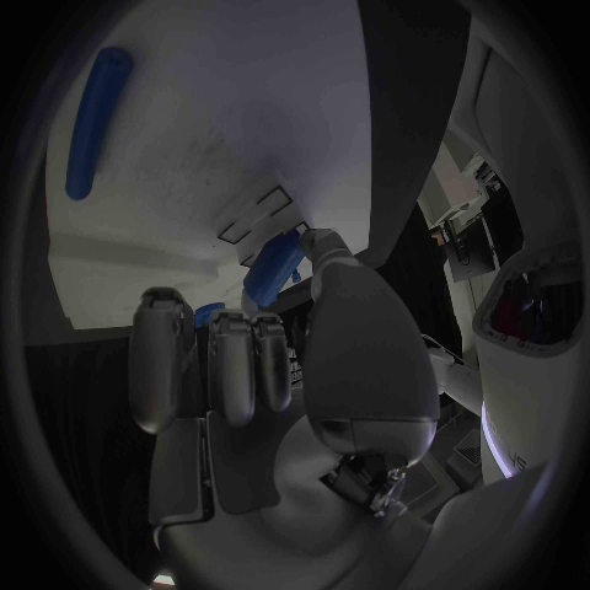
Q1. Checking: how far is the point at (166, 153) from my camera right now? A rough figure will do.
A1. 5 cm

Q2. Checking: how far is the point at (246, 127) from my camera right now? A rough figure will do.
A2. 6 cm

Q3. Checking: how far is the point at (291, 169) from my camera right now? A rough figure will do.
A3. 10 cm

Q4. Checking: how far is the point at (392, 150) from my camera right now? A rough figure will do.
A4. 10 cm

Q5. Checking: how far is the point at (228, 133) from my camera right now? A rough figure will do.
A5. 6 cm

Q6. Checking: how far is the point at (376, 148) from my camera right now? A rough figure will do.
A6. 10 cm

